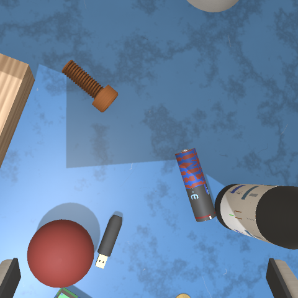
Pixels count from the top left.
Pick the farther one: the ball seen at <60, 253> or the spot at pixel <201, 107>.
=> The spot at pixel <201, 107>, by depth.
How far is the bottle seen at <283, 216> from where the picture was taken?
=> It's roughly 10.3 inches from the lens.
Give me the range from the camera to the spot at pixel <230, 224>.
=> The camera is 13.4 inches from the spot at pixel <230, 224>.
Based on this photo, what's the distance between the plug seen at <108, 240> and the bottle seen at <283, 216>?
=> Estimated: 6.2 inches.
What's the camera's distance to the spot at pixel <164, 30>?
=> Roughly 14.7 inches.
